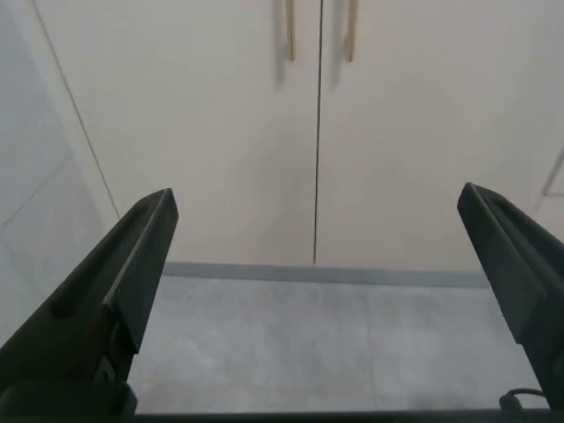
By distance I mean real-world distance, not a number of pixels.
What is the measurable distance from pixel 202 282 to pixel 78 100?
0.50 meters

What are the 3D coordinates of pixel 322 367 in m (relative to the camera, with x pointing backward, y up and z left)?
(-0.755, -0.316, -0.081)

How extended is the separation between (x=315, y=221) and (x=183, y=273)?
1.301 feet

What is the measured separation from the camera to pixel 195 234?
0.79m

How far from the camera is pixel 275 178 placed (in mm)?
688

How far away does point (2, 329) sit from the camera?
1.811 feet

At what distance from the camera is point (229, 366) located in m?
0.77

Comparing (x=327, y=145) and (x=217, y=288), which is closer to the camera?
(x=327, y=145)

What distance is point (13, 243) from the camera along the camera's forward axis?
56.9 cm

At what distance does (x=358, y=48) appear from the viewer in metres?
0.54

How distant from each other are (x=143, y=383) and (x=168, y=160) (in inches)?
17.43

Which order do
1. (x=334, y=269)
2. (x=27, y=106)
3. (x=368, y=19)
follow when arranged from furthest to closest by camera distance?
1. (x=334, y=269)
2. (x=27, y=106)
3. (x=368, y=19)

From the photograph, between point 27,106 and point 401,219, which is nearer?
point 27,106

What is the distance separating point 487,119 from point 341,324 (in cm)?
50.6

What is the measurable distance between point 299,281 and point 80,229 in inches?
19.44

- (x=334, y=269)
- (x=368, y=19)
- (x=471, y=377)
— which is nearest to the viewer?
(x=368, y=19)

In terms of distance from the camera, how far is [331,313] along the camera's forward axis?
0.86 meters

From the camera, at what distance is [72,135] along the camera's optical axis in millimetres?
669

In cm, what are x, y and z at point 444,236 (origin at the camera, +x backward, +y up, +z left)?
(-73.7, -5.1, -32.0)

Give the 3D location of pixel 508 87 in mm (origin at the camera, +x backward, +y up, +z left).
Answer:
(-545, 182, -332)

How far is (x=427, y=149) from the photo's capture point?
2.043ft

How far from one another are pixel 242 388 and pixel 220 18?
0.65m

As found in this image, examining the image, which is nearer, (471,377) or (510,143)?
(510,143)
